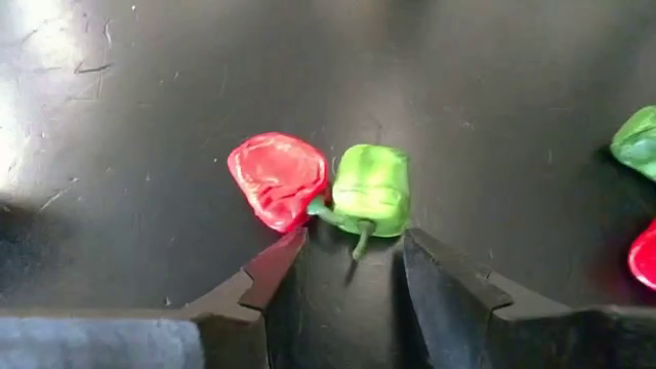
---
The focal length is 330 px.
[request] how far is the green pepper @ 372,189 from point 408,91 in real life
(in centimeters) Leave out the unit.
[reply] 6.2
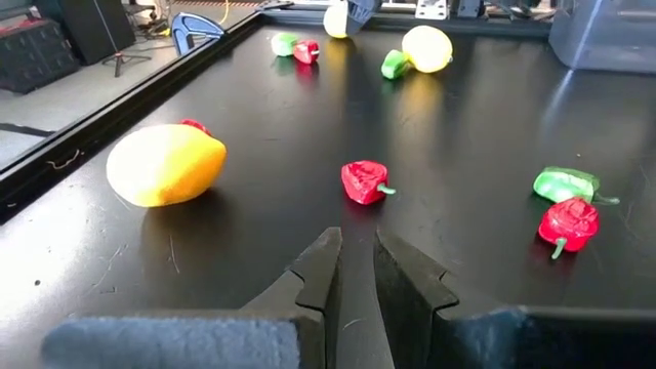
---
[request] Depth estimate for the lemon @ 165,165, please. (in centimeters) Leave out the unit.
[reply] 22.3
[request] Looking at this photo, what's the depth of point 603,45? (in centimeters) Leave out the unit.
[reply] 39.2
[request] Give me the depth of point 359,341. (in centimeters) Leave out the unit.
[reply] 17.2
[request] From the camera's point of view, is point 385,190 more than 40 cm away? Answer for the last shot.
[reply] No.
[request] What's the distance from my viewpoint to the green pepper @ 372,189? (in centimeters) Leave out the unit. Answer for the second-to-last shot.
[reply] 10.5
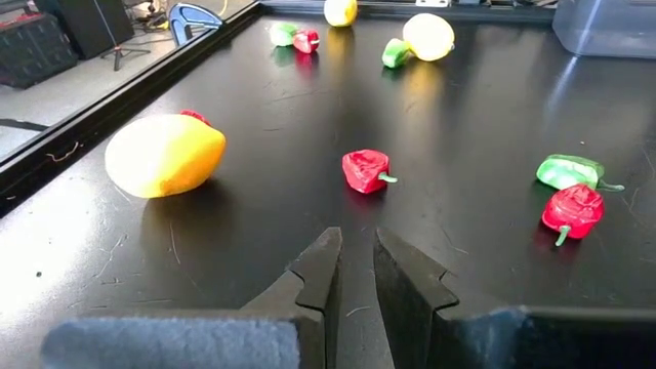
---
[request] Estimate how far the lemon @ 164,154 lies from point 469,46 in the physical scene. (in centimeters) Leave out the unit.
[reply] 40.8
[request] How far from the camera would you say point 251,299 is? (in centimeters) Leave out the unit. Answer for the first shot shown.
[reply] 6.1
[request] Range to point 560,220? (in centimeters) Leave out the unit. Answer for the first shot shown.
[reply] 12.1
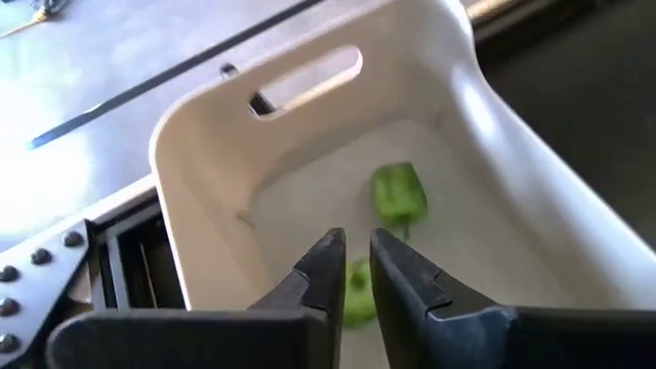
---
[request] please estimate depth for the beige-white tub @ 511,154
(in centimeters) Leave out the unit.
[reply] 14.3
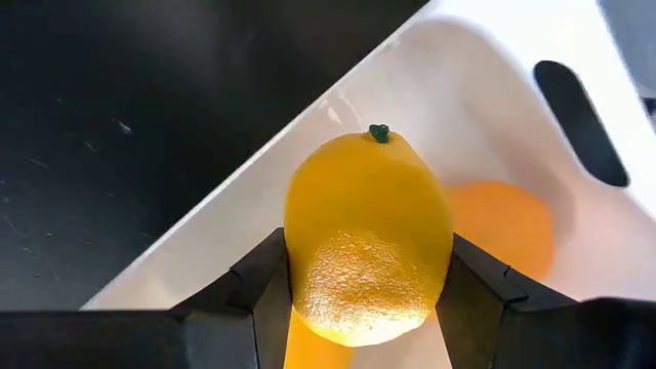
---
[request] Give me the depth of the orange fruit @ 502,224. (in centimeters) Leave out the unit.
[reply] 14.1
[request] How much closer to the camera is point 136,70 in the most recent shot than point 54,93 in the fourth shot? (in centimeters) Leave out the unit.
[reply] 145.0
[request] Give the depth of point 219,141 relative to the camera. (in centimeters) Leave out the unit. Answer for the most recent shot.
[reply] 15.4
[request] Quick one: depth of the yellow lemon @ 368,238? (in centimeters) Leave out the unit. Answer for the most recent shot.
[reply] 7.9
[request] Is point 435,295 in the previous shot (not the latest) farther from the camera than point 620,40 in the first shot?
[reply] No.
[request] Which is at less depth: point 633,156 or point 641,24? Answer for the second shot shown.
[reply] point 633,156
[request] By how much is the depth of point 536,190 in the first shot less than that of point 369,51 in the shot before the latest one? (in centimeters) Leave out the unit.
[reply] 2.8
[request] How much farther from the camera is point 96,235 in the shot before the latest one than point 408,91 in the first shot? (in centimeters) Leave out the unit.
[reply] 5.0
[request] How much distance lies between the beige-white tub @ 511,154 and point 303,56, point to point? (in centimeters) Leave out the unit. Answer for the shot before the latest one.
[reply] 10.0
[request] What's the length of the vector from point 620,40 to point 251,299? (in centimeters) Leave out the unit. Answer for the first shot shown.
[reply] 20.2
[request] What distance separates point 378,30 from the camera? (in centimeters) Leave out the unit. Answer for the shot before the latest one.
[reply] 14.8
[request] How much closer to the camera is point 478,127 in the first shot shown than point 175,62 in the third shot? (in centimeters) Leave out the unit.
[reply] 28.4
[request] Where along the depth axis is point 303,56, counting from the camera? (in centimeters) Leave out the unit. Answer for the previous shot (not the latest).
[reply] 14.7
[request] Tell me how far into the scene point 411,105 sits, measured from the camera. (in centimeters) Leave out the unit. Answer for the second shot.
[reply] 36.0
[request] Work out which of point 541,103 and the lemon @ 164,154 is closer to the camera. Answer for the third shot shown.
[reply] lemon @ 164,154
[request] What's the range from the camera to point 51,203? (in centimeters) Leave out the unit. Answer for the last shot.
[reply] 15.0
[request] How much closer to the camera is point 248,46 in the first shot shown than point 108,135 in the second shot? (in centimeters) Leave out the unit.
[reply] 17.6
